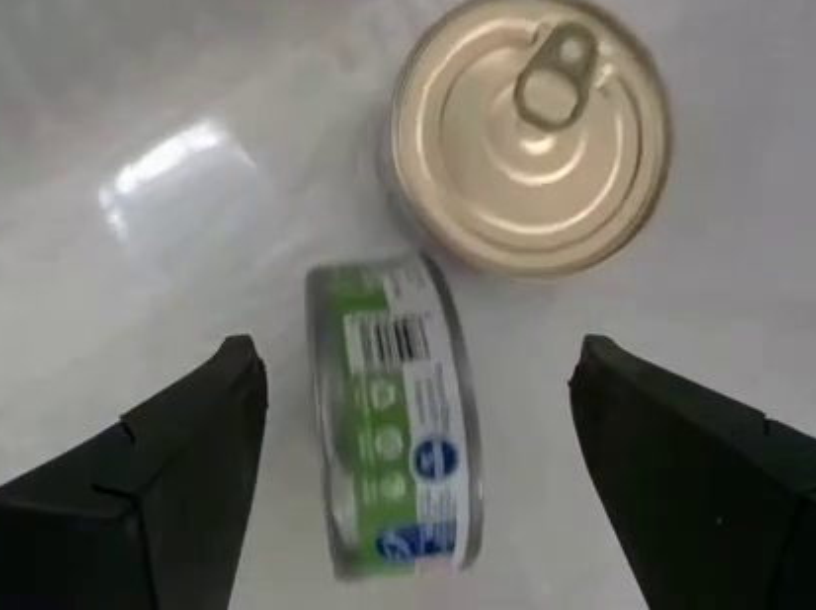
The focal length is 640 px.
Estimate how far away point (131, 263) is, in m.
0.213
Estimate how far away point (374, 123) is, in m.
0.224
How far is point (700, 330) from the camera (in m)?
0.240
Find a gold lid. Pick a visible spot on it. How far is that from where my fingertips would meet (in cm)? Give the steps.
Where the fingertips would meet: pixel (416, 372), depth ≈ 11.0 cm
Gold lid: pixel (530, 113), depth ≈ 19.0 cm
Forward = object depth - fingertip depth = 19.0 - 11.0 = 8.0 cm
Right of the fingertips ≈ 4.1 cm
Down from the fingertips ≈ -6.3 cm
Straight-line distance = sqrt(forward^2 + right^2 + down^2) = sqrt(8.0^2 + 4.1^2 + (-6.3)^2) = 11.0 cm
